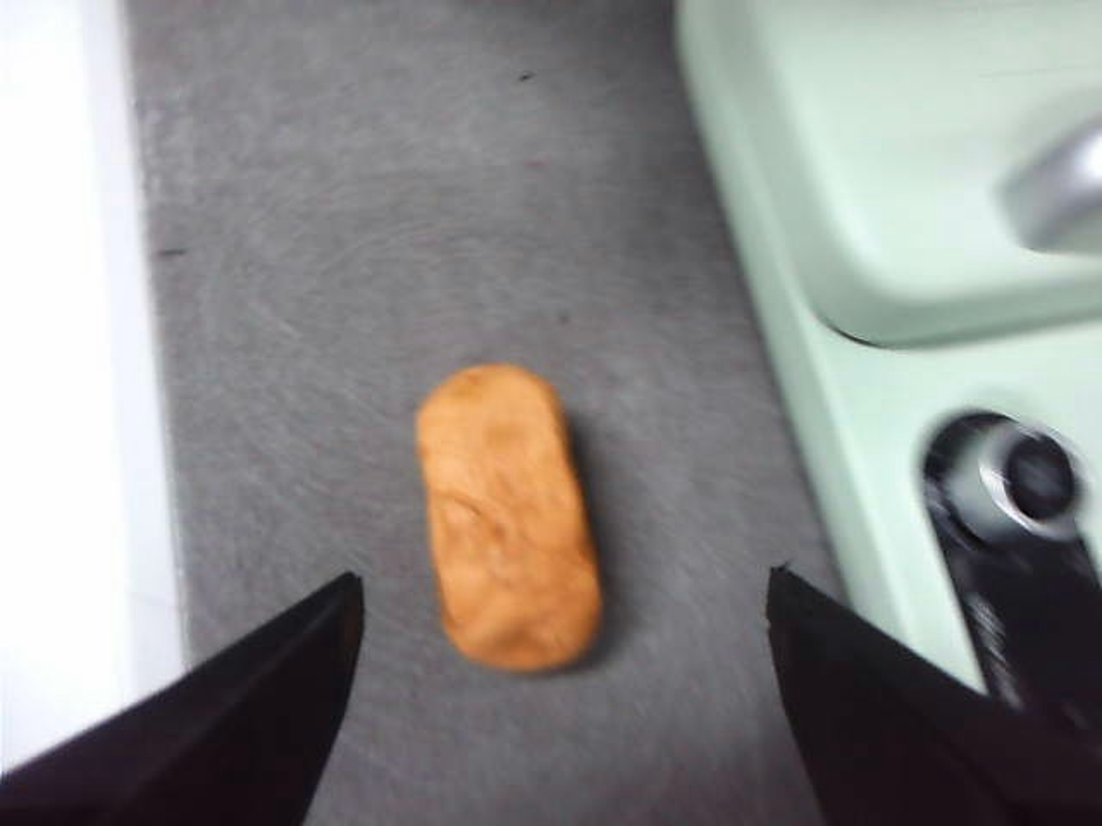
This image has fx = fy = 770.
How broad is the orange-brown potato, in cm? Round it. 5
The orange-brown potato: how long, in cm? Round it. 10
